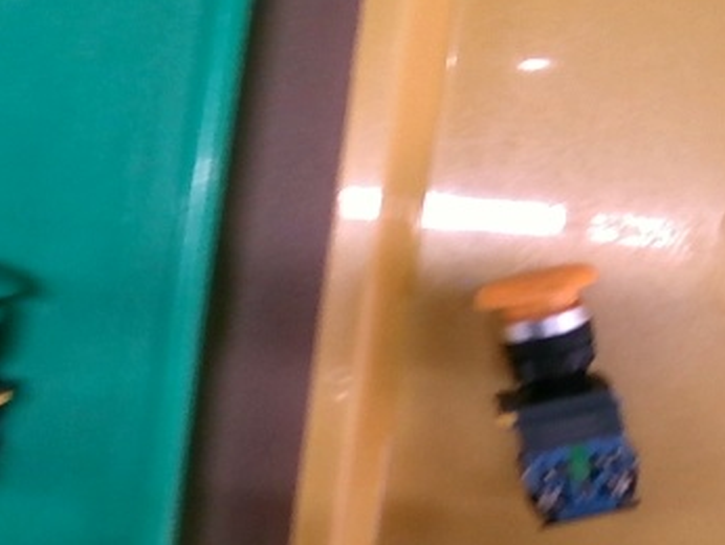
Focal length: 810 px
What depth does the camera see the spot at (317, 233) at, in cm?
28.0 cm
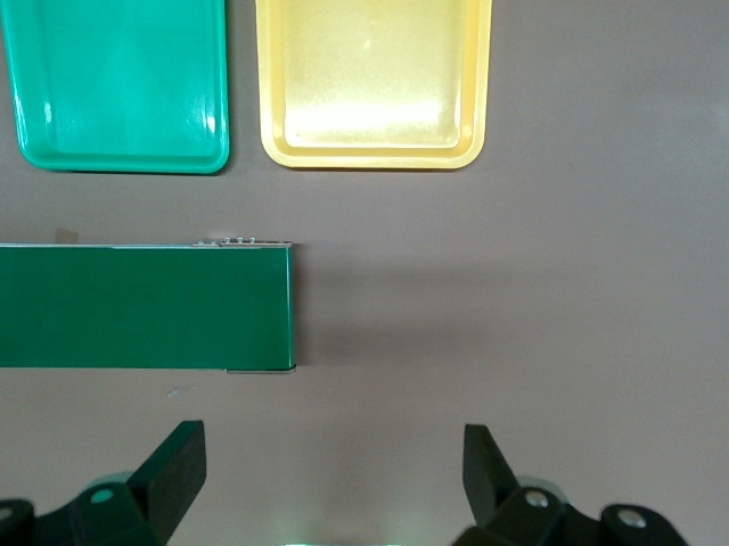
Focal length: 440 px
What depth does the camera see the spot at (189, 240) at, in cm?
57.1 cm
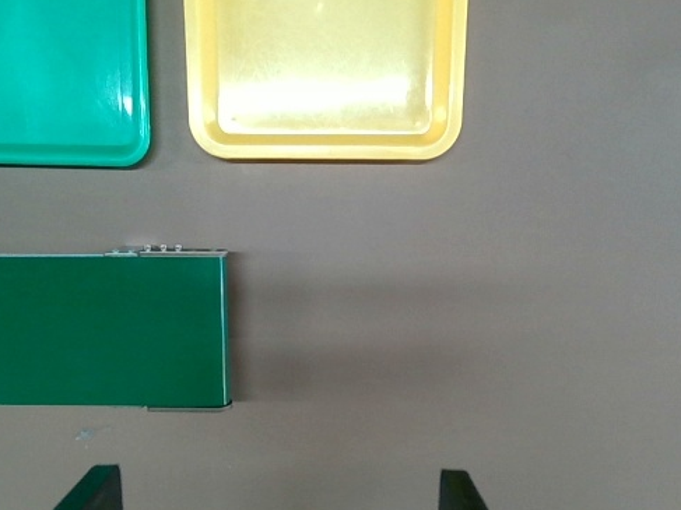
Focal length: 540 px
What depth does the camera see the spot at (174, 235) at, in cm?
56.6 cm
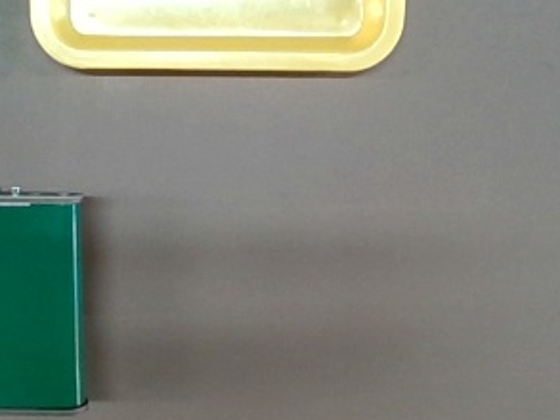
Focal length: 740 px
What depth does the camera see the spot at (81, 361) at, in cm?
52.1 cm
